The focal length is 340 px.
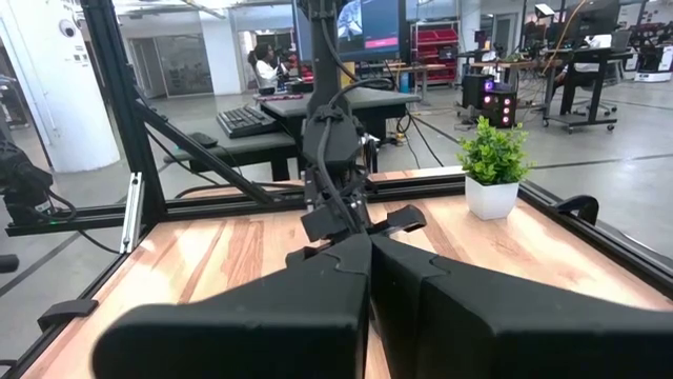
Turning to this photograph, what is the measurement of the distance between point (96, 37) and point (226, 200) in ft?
1.162

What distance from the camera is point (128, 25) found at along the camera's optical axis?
13.371 ft

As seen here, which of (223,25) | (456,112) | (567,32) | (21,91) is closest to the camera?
(21,91)

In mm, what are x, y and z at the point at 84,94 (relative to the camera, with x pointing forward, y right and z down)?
(3473, -2580, -981)

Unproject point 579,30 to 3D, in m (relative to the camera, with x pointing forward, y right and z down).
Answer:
(3.564, 2.556, -1.681)

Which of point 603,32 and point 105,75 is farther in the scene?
point 603,32

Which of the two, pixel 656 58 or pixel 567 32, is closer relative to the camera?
pixel 567 32

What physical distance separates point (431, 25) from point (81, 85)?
429.0cm

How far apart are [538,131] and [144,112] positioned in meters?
4.467

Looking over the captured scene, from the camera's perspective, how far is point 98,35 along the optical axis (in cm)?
54.7

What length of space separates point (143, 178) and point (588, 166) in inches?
135.87

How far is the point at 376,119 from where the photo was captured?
42.99 inches

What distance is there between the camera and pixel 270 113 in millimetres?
1117

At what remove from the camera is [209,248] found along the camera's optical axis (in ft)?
1.871

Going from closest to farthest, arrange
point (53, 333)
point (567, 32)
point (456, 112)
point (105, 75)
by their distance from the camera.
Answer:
point (53, 333) < point (105, 75) < point (567, 32) < point (456, 112)

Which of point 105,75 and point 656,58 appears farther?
point 656,58

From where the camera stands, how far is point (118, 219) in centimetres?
66.7

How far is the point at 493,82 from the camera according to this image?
4.173m

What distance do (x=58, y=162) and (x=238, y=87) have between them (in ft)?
7.012

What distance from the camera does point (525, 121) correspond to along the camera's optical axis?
173.59 inches

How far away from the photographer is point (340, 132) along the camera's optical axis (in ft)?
1.236

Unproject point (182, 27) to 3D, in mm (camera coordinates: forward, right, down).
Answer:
(4162, -1889, -1985)

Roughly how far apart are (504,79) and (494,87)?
0.278 meters
